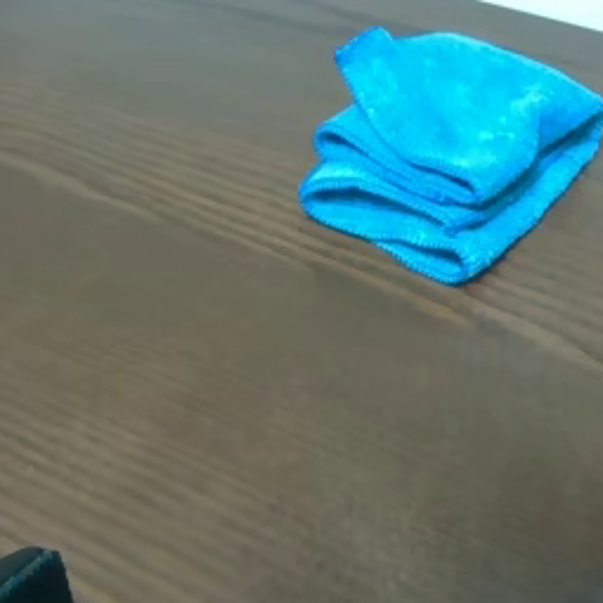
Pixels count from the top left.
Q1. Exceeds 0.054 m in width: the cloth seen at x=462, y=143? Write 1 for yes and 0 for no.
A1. 1

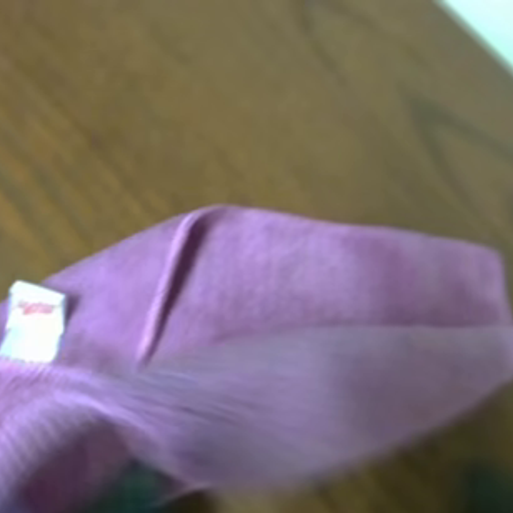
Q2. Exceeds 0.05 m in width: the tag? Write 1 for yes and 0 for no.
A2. 0

